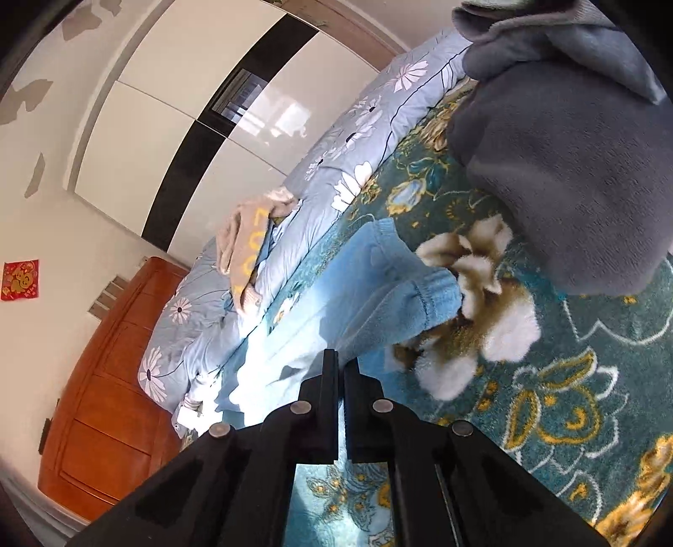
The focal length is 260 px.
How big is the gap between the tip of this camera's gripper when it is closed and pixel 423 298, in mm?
56

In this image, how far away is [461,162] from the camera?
201mm

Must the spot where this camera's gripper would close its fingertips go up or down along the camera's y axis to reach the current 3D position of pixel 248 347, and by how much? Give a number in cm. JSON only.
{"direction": "down", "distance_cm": 11.2}

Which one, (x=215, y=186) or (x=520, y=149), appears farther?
(x=215, y=186)

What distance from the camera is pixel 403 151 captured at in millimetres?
419

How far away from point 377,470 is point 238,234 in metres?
0.66

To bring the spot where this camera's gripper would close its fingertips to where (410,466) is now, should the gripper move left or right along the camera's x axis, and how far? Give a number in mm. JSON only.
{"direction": "right", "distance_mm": 18}

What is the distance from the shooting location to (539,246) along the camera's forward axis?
3.02 inches

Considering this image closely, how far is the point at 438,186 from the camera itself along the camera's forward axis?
11.14 inches

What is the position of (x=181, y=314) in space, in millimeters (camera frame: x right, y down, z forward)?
(-714, 116, 1039)

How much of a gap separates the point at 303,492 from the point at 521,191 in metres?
0.31

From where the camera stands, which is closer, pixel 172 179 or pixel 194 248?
pixel 172 179

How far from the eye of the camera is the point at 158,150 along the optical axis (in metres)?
1.38

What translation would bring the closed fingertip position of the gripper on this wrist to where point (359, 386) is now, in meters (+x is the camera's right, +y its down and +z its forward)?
(0.008, 0.001, -0.034)

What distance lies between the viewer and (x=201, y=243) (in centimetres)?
186.6

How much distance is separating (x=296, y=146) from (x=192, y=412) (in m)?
1.69

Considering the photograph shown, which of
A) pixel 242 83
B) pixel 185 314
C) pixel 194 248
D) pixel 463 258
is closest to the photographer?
pixel 463 258

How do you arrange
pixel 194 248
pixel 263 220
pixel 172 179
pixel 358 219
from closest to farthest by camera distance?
pixel 358 219 → pixel 263 220 → pixel 172 179 → pixel 194 248

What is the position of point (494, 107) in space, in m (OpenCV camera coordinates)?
(0.099, -0.114, 0.108)

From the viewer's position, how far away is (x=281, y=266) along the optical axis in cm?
57.8

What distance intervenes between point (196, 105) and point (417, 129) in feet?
5.67

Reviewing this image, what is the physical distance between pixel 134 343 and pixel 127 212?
129.7 cm

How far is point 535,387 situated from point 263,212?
652mm

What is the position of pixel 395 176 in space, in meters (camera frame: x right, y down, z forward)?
(0.101, -0.191, 0.399)

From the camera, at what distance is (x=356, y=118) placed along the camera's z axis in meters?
0.79

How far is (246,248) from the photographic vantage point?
63.5 cm

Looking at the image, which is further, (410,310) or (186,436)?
(186,436)
